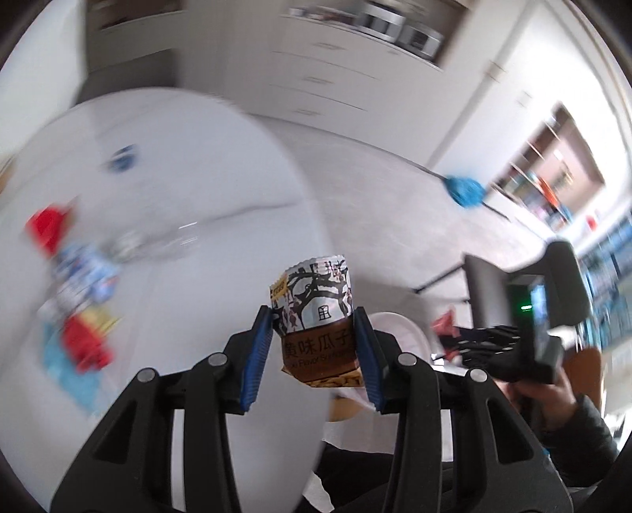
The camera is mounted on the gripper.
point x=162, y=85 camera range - 1.8 feet
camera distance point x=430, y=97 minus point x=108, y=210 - 3.6 feet
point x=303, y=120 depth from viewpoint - 5.7 feet
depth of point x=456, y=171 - 6.2 feet
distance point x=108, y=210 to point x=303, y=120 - 5.9 feet
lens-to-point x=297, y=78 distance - 4.6 feet
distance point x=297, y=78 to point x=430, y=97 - 3.3 feet
